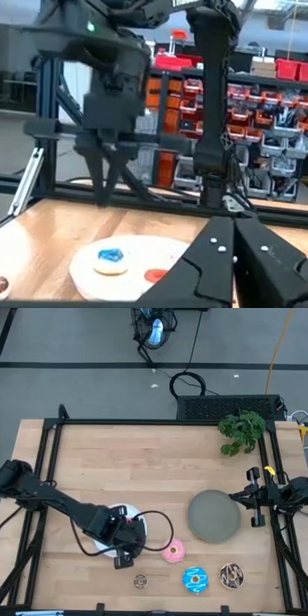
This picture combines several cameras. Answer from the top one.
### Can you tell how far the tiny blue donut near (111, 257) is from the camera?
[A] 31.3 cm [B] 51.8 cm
[B] 51.8 cm

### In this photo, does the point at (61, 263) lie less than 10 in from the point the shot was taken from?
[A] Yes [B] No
[B] No

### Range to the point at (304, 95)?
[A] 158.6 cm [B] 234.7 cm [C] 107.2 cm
[B] 234.7 cm

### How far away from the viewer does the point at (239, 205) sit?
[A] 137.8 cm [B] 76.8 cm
[B] 76.8 cm

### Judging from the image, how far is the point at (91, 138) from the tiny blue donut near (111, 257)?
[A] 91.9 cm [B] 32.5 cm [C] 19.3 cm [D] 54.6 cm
[C] 19.3 cm

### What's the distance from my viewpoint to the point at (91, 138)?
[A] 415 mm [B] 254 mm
[A] 415 mm

